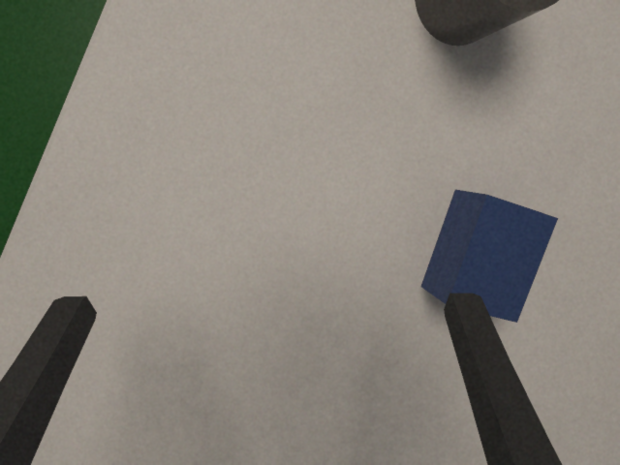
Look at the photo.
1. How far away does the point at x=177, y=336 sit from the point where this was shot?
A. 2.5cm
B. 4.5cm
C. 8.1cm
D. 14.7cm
D. 14.7cm
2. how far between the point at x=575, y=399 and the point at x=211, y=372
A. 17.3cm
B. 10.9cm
A. 17.3cm
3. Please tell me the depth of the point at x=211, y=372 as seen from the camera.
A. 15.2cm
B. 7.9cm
A. 15.2cm
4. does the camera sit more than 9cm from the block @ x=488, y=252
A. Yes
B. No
A. Yes
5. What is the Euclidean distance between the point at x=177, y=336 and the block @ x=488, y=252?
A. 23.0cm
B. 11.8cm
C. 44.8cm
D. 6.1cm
B. 11.8cm
